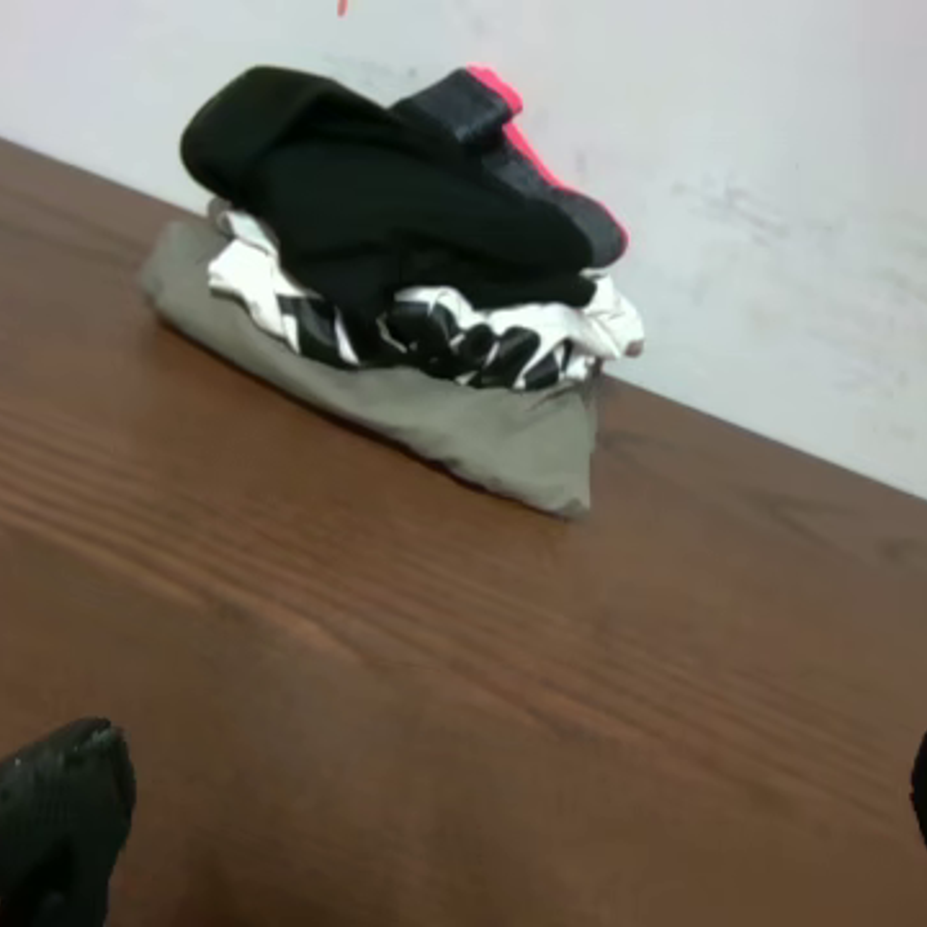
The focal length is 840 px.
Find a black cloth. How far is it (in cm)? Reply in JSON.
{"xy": [387, 215], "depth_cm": 41.9}
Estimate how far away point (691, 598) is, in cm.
43.0
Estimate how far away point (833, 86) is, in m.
0.52
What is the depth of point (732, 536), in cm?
49.4
